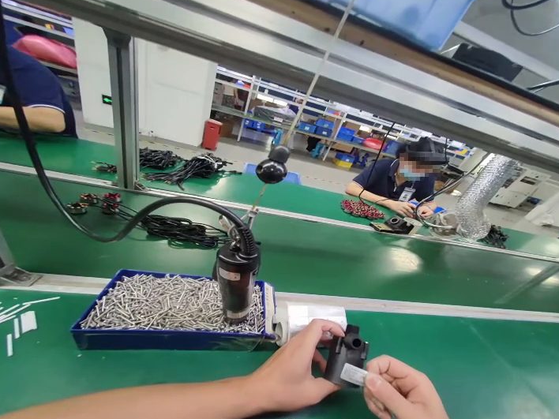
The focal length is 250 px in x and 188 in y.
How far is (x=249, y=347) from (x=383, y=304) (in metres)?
0.315

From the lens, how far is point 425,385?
0.248 m

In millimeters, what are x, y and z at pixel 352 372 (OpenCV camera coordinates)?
(85, 250, 260)

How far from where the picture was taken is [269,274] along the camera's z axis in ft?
1.993

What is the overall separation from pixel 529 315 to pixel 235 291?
88.5 centimetres

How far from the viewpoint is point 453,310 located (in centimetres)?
54.6

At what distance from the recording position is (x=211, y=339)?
1.069 feet

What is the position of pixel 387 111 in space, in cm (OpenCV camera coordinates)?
(27.2, -32.4, 62.3)

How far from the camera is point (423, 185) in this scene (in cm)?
144.5

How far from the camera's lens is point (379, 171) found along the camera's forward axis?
135.5 cm

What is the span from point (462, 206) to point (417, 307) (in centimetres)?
52.2

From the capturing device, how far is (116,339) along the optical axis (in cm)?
32.1

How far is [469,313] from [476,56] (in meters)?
0.711

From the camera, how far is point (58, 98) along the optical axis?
101.1 centimetres

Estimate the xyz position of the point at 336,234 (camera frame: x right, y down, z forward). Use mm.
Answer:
(190, 110, 801)

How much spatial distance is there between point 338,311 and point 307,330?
0.102 metres

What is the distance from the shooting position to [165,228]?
627 mm
